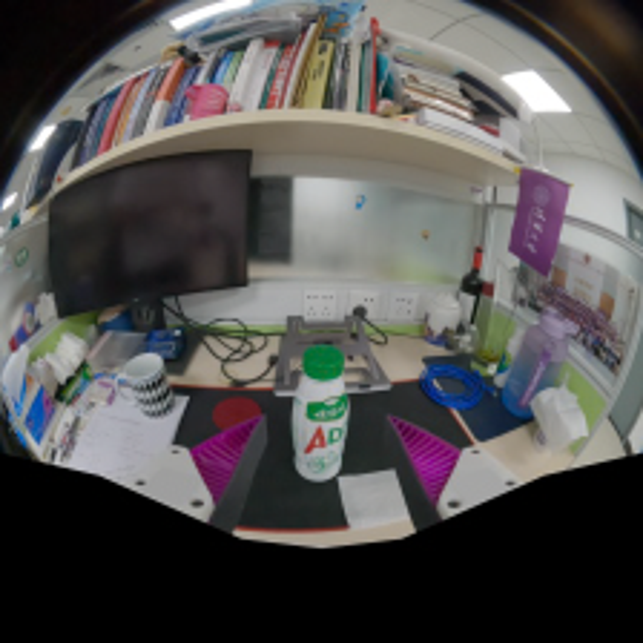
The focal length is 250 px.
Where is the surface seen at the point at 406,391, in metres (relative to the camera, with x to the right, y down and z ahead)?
(0.174, 0.150, 0.491)

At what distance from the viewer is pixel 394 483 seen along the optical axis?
11.57 inches

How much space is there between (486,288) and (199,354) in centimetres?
77.0

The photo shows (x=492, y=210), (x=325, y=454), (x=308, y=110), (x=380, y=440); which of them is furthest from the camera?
(x=492, y=210)

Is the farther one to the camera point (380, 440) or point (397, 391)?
point (397, 391)

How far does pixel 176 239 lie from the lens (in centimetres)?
45.4

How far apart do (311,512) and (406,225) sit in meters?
0.67

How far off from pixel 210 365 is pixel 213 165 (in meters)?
0.46

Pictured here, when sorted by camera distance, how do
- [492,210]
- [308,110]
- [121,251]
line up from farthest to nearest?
[492,210], [121,251], [308,110]

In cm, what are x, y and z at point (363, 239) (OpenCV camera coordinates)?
(10.4, -21.0, 62.8)

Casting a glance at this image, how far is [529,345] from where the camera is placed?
1.171 ft

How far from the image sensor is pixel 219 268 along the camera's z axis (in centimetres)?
52.5

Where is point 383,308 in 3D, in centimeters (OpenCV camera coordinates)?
(16.7, -3.2, 68.5)

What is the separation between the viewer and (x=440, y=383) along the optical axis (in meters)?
0.51

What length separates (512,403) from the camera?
38.9cm

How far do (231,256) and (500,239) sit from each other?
0.74 metres

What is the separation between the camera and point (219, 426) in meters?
0.37

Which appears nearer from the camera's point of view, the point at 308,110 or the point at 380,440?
the point at 308,110

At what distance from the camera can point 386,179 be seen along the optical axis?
1.815 feet

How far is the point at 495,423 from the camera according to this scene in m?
0.38

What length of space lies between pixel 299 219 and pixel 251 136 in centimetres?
26.3

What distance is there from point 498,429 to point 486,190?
0.65 m

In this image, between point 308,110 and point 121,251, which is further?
point 121,251
